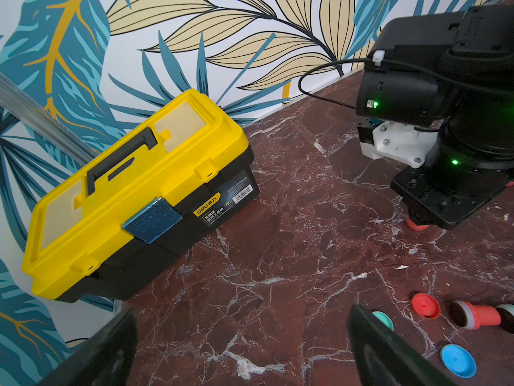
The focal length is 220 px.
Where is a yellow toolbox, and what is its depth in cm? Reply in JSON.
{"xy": [160, 189], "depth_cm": 30.2}
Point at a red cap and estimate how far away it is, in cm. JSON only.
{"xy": [426, 306], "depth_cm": 26.3}
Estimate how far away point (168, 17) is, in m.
0.408
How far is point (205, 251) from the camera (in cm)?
41.4
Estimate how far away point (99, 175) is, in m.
0.351
